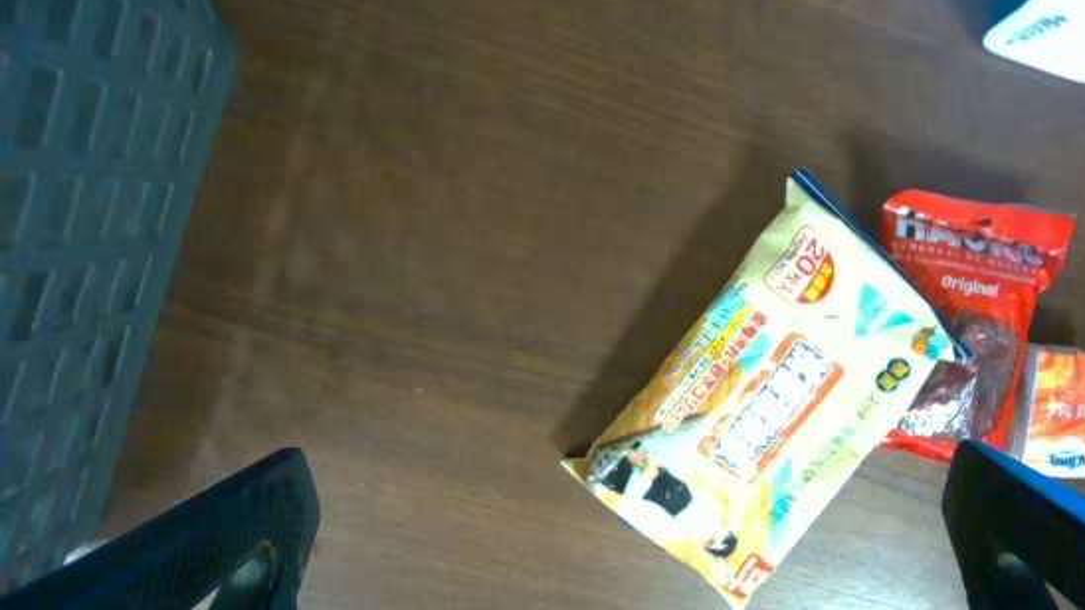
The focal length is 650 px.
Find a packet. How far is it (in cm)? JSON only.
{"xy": [719, 464], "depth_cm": 34.6}
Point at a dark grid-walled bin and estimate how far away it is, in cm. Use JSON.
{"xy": [115, 48], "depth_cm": 23.7}
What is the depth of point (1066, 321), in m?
0.40
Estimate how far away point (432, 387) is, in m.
0.37
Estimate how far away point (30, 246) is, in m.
0.22
